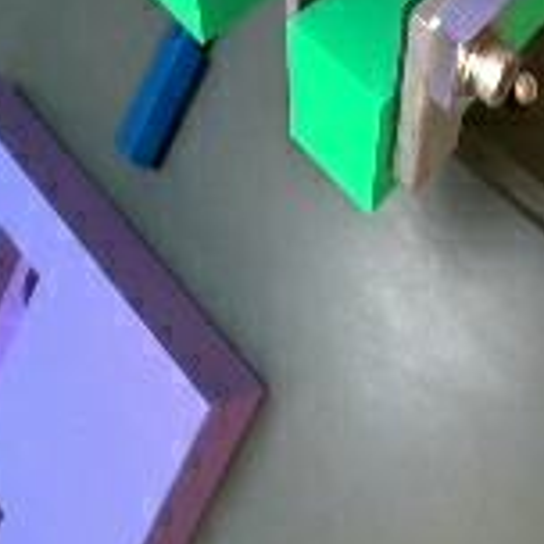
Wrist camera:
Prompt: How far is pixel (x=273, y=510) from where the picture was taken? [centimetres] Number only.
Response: 27.6

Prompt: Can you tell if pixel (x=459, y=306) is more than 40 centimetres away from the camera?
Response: Nope.

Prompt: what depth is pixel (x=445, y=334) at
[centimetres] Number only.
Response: 24.3

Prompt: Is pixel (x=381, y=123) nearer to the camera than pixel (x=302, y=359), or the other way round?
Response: pixel (x=381, y=123)

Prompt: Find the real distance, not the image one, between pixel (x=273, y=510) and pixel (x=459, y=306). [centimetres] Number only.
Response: 11.5

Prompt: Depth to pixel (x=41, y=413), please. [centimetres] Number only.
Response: 26.9

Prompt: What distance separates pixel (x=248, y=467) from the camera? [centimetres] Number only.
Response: 28.3

